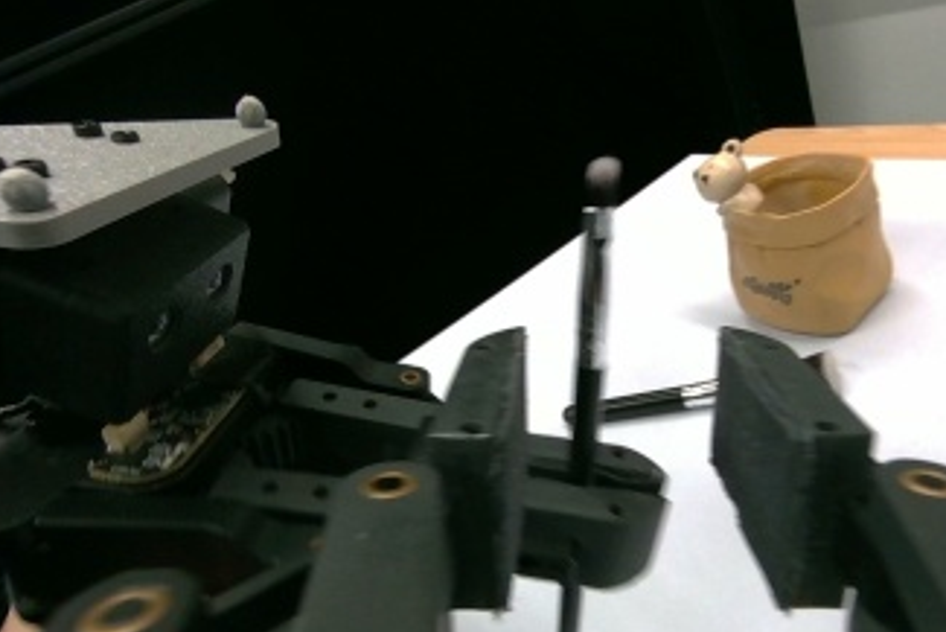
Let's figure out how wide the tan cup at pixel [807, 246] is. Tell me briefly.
Around 3.0 in across.
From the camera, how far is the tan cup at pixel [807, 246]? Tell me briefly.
Close to 12.1 in.
